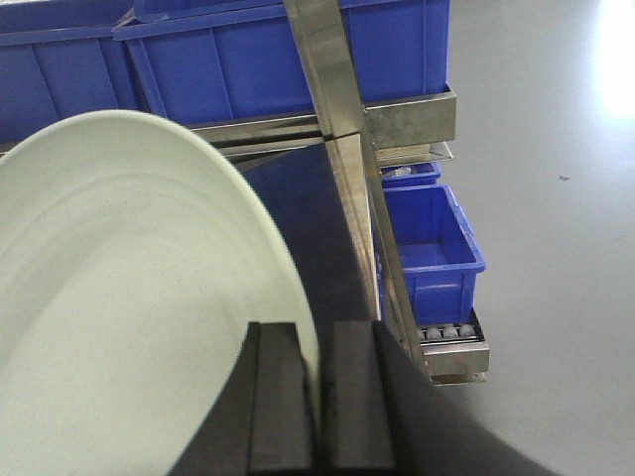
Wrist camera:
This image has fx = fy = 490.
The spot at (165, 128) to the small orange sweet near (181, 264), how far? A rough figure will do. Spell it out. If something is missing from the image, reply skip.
skip
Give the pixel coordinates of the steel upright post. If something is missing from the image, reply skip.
(342, 148)
